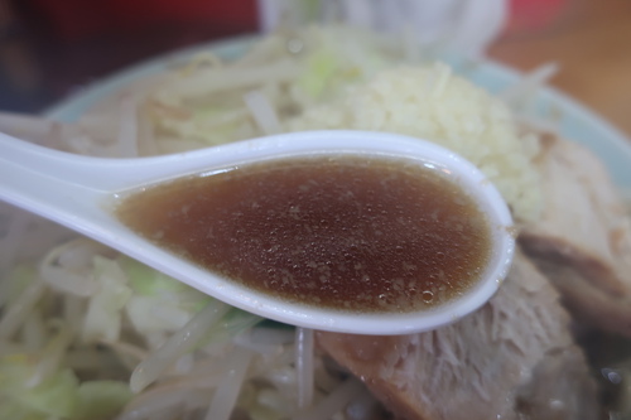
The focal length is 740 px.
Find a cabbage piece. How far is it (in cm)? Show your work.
Pixel: (106, 303)
Endpoints: (100, 341), (114, 260)
Apparent span = sqrt((114 - 100)^2 + (341 - 260)^2) = 82 px
Actual span: about 2.0 cm
Distance from the camera = focal length * actual span / apparent span = 740 * 2.0 / 82 = 18.0 cm
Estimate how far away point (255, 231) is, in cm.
17.0
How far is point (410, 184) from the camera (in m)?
0.181
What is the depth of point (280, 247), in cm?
16.7
